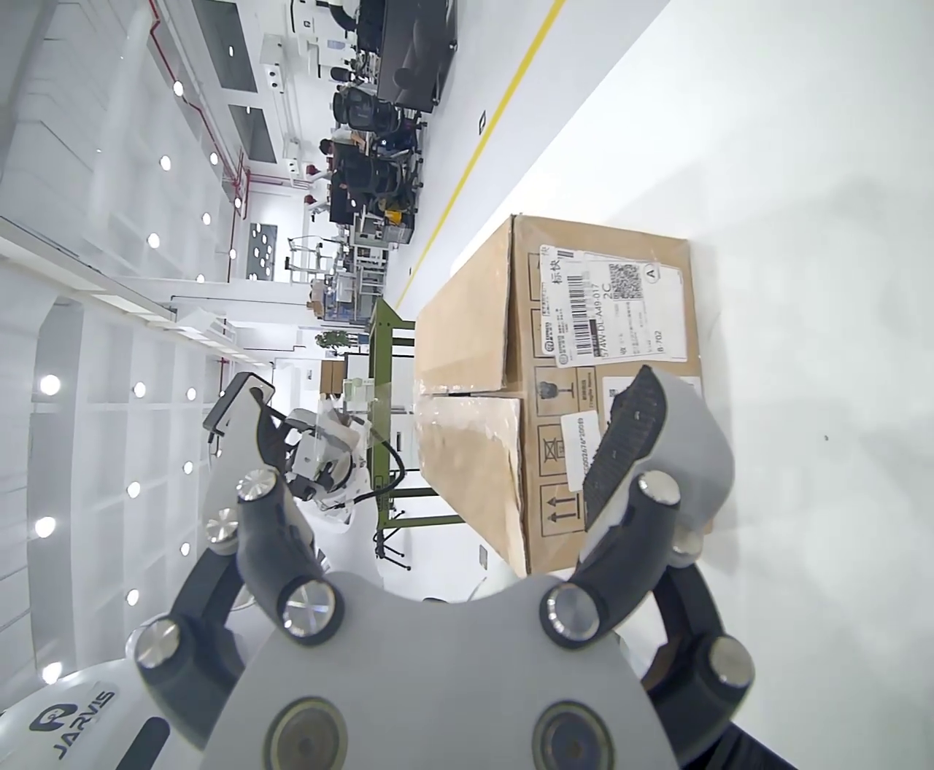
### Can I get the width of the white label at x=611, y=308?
About 8 cm.

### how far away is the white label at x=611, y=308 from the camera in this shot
About 24 cm.

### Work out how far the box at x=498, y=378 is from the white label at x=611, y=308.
About 10 cm.

